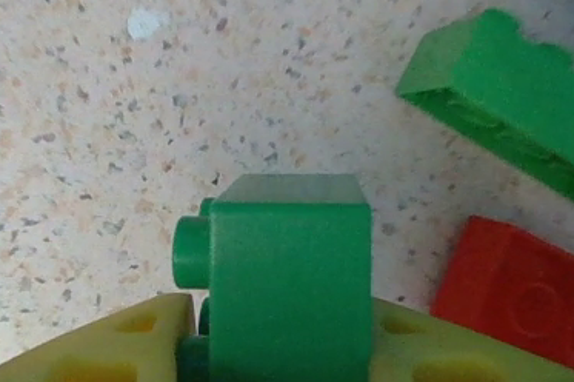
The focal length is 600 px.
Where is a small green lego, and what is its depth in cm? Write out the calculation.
Pixel: (287, 291)
Edges: (208, 321), (371, 321)
Apparent span = 371 − 208 = 163 px
Real span ≈ 1.9 cm
Distance = focal length × real span / apparent span = 600 × 1.9 / 163 = 7.0 cm
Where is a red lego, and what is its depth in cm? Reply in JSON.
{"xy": [571, 322], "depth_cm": 14.3}
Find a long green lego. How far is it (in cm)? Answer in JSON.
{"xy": [548, 114], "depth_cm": 13.5}
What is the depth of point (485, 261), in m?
0.143
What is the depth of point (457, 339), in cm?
7.4
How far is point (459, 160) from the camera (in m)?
0.164
